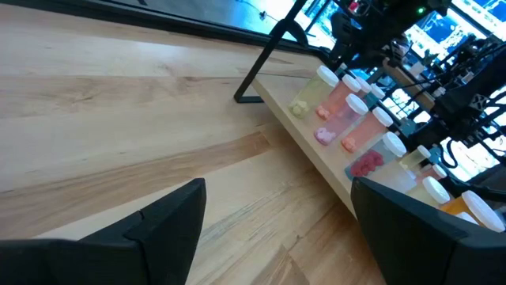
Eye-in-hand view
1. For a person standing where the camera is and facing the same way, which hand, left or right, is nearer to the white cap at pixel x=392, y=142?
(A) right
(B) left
(A)
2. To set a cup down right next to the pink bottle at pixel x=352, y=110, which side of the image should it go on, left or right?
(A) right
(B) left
(A)
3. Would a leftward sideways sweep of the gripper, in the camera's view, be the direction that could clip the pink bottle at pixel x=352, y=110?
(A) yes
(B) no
(B)
